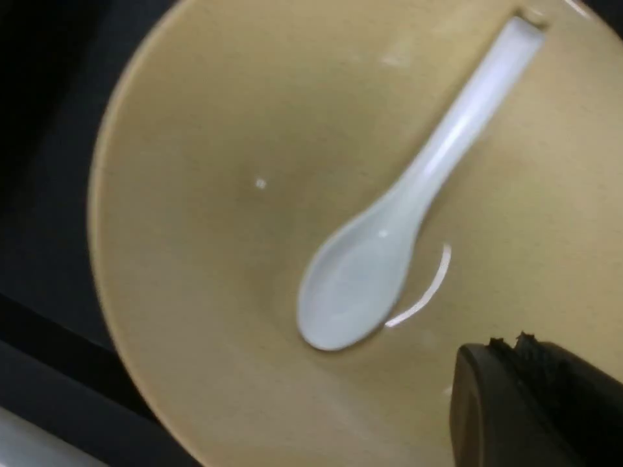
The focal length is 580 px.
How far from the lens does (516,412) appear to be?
9.1cm

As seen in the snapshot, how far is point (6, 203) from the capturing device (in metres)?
0.29

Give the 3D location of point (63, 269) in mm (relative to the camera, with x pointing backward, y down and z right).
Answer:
(-290, 18, -124)

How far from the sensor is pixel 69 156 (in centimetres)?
29.7

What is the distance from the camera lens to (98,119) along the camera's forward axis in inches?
11.80

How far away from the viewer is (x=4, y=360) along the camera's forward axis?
263 millimetres

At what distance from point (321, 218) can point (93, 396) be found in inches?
5.18

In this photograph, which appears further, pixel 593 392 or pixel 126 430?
pixel 126 430

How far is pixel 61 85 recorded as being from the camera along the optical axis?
0.30 m

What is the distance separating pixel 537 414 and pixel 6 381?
24.7 centimetres

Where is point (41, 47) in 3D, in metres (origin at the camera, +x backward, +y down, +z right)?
(-0.301, -0.097, -0.140)

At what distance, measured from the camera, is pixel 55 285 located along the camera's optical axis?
0.29m

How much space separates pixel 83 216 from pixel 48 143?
0.04 metres

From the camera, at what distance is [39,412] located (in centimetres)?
26.3

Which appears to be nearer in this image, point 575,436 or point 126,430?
point 575,436

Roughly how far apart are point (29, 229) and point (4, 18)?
0.359 ft

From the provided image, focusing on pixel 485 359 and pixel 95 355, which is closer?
pixel 485 359
